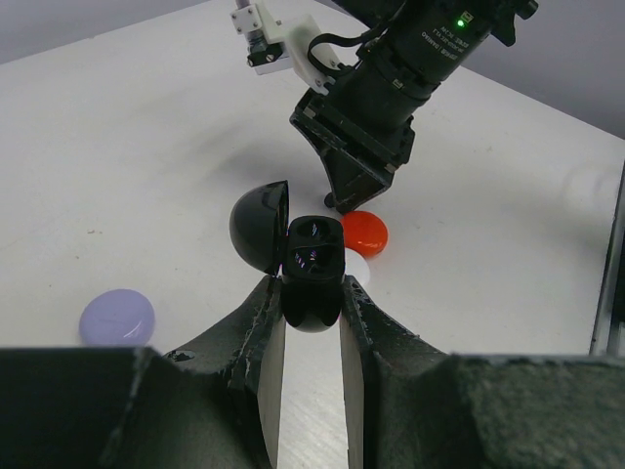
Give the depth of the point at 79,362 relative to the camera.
about 3.4 centimeters
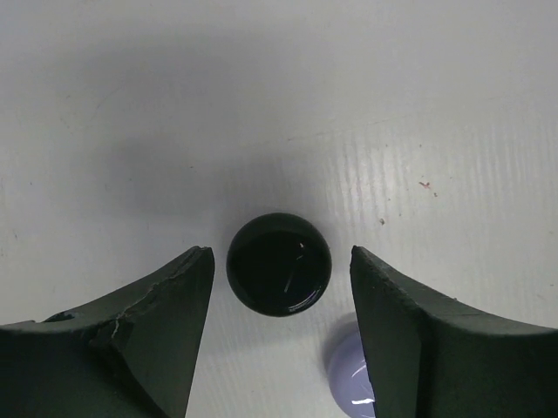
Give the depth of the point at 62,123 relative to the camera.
about 15.4 centimeters
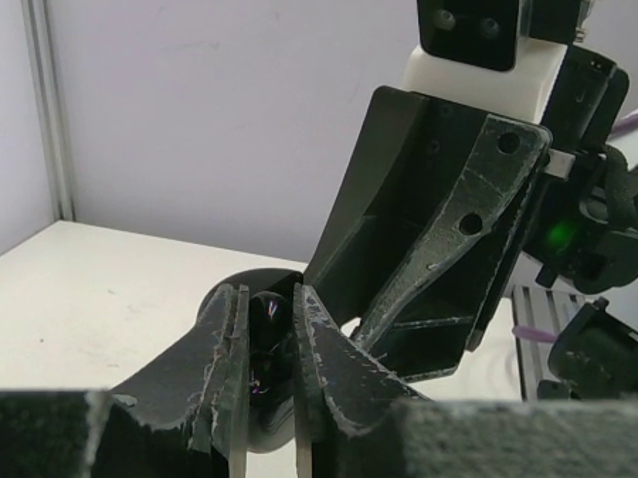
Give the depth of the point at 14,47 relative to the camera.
about 76.1 centimeters
